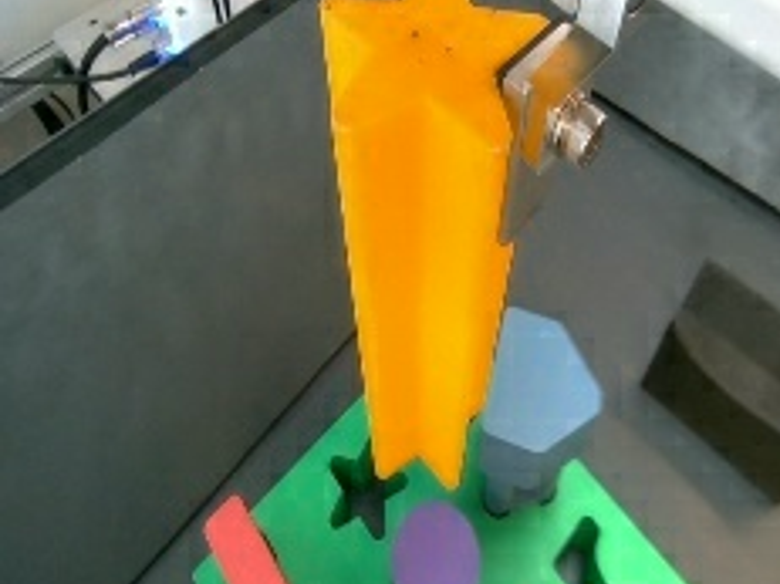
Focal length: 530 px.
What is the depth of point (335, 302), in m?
0.466
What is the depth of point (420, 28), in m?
0.132
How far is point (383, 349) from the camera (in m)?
0.176
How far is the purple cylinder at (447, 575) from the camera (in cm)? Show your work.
Actual span ≈ 4.6 cm
Endpoints: (393, 575), (477, 575)
Span in pixels = 477 − 393 = 84 px
Distance = focal length × actual span / span in pixels = 530 × 4.6 / 84 = 29.0 cm
